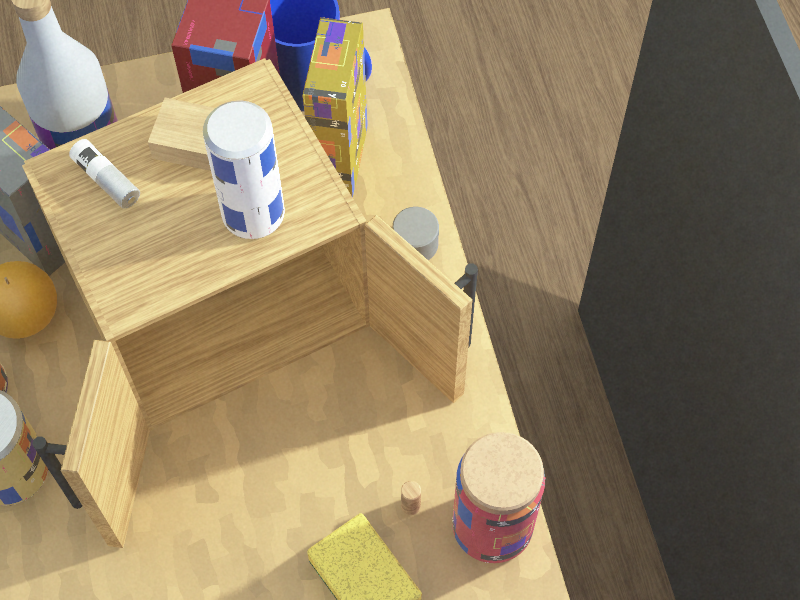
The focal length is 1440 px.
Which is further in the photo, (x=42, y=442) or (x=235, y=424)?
(x=235, y=424)

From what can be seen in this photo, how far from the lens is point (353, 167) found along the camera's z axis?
1.43 meters

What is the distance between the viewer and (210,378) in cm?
136.7

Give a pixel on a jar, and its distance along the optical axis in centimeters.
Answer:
[497, 497], 116.5 centimeters

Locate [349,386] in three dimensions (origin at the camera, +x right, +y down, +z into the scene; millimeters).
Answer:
(-48, 82, 1370)

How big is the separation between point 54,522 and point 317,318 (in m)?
0.31

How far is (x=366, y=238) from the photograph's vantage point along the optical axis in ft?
4.05

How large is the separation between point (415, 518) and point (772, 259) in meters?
0.48

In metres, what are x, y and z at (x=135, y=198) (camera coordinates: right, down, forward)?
(-0.224, -0.086, 1.220)

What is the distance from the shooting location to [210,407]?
1.36 meters

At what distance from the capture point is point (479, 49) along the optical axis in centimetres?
268.2

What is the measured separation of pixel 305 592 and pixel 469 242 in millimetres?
1287

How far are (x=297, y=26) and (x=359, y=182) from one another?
0.598ft

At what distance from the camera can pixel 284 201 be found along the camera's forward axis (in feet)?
4.02

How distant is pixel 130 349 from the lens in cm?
138.1

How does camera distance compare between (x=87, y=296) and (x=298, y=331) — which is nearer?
(x=87, y=296)

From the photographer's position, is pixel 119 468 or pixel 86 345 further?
pixel 86 345

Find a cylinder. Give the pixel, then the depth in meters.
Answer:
(418, 229), 1.404 meters

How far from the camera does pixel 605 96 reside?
263.4cm
